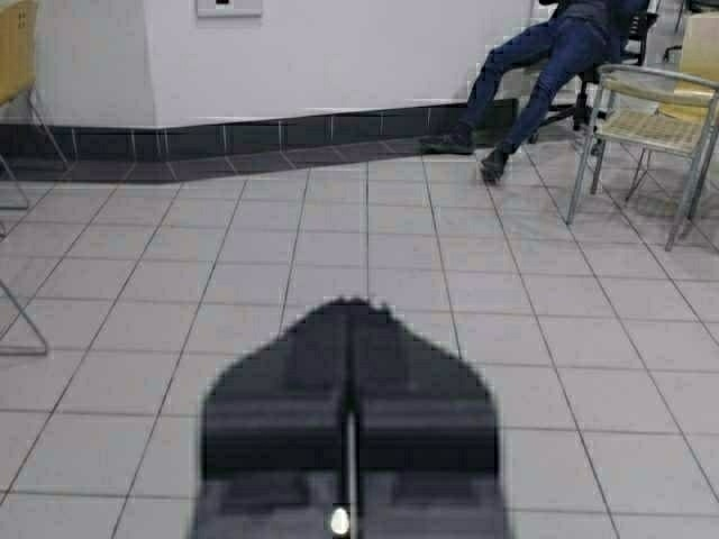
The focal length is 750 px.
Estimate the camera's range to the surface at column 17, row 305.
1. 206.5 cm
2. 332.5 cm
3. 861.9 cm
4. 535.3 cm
1
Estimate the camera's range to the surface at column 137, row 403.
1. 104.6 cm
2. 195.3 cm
2
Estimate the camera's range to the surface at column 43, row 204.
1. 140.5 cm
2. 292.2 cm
2
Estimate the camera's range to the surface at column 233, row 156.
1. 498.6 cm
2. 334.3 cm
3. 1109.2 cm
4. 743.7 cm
2
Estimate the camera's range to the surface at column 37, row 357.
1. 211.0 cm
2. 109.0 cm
1
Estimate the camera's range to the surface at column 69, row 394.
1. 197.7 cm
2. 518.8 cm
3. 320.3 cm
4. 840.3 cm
1
